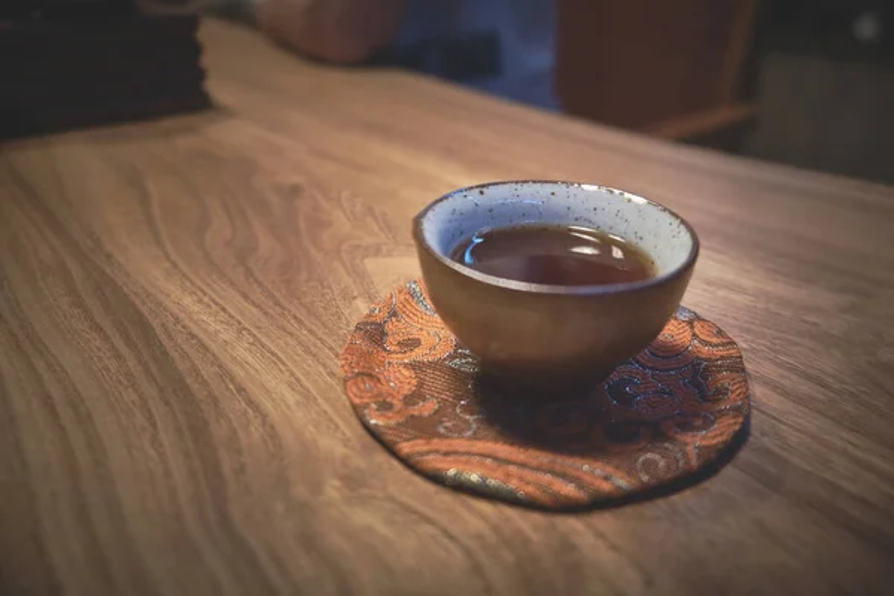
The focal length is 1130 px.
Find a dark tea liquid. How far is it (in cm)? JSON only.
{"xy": [555, 255], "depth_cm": 30.9}
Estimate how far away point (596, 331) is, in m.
0.266
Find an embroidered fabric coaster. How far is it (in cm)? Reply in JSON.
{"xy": [547, 431], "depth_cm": 28.0}
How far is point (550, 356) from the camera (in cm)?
27.2
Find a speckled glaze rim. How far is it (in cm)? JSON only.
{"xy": [544, 285], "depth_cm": 27.7}
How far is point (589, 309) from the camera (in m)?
0.261
